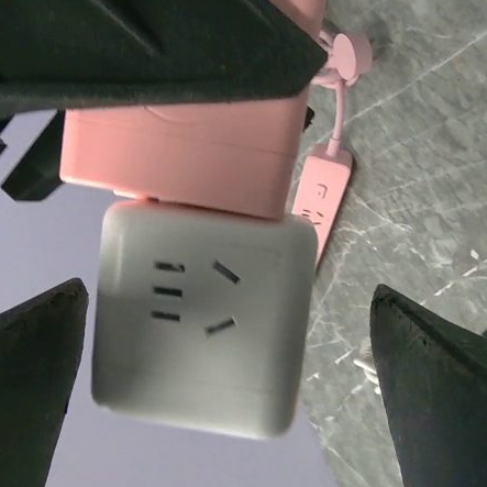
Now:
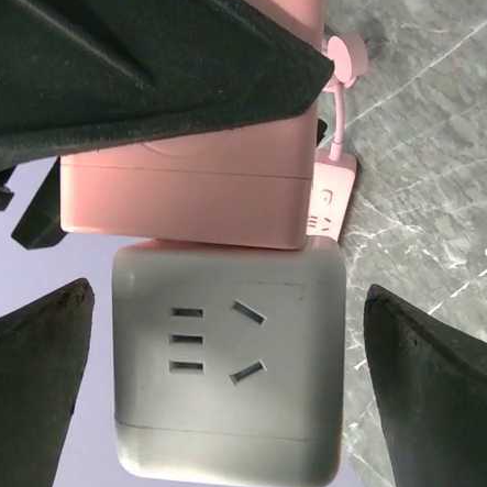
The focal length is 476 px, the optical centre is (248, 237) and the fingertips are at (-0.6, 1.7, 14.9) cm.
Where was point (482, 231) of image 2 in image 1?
[469, 233]
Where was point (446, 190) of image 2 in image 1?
[438, 191]
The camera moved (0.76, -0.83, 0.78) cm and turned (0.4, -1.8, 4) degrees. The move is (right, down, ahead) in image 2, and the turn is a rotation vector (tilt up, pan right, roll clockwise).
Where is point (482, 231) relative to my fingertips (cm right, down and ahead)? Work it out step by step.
Same point in image 1: (469, 233)
Lens distortion: small
Without the rotation = (469, 233) rotated by (-0.4, 1.8, -4) degrees = (487, 220)
Shift in y = 220 - 231 = -11 px
Pixels from centre = 220 - 237 = -17 px
Depth = (focal length * move down - pixels from centre * move ahead) / shift = (476 * (-0.83) - (-17) * 0.78) / (-11) = (-395.08 - (-13.26)) / (-11) = -381.82 / (-11) = 34.7 cm
Right of the camera = (x - centre x) * depth / focal length = (482 - 248) * 34.7 / 476 = 17.1 cm
Down from the camera = (y - centre y) * depth / focal length = (231 - 237) * 34.7 / 476 = -0.4 cm
Offset = (right, down, depth) - fingertips = (17.1, -0.4, 34.7) - (-0.6, 1.7, 14.9) = (17.7, -2.1, 19.8) cm
Between the fingers? no
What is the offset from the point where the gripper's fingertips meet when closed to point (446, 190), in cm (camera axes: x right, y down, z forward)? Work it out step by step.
Same point in image 1: (438, 191)
Lens distortion: small
Without the rotation = (438, 191) rotated by (-0.4, 1.8, -4) degrees = (452, 180)
Shift in y = 180 - 190 = -10 px
Pixels from centre = 180 - 237 = -57 px
Depth = (focal length * move down - pixels from centre * move ahead) / shift = (476 * (-0.83) - (-57) * 0.78) / (-10) = (-395.08 - (-44.46)) / (-10) = -350.62 / (-10) = 35.1 cm
Right of the camera ~ 14.7 cm
Down from the camera ~ -3.4 cm
Offset = (right, down, depth) - fingertips = (14.7, -3.4, 35.1) - (-0.6, 1.7, 14.9) = (15.3, -5.1, 20.2) cm
Between the fingers? no
